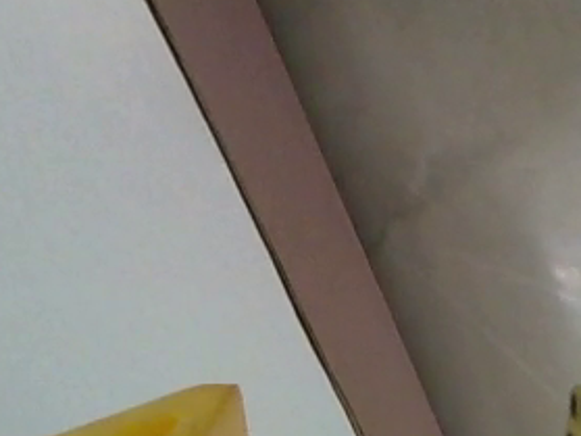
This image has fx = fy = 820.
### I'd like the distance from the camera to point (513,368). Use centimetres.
Roughly 12 cm from the viewpoint.

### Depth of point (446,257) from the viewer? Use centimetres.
Looks like 11 cm.

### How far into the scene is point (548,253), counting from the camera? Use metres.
Close to 0.10 m.

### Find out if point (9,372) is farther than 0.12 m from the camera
yes

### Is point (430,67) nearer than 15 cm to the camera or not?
yes

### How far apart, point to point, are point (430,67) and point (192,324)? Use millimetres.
About 69 mm apart.

